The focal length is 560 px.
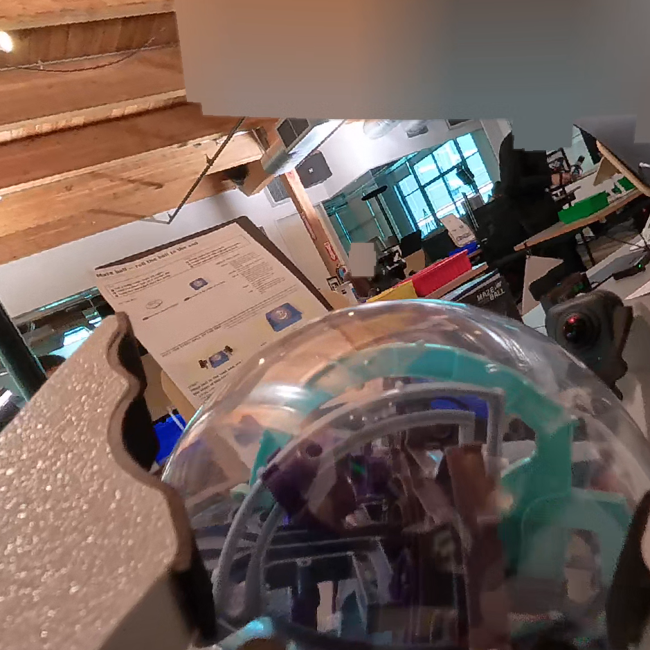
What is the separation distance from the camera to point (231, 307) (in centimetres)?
97.3

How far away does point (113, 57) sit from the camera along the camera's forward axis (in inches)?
197.54

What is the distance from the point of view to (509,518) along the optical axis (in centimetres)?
11.6

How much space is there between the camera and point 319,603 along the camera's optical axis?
12.0cm

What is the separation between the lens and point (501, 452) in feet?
0.400

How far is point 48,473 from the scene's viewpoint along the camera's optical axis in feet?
0.290

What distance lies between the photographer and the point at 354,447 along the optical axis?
0.423 ft

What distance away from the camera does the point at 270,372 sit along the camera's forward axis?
155mm

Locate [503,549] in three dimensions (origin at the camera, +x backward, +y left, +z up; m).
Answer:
(-0.114, -0.040, -0.050)

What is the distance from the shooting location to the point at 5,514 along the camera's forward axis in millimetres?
82
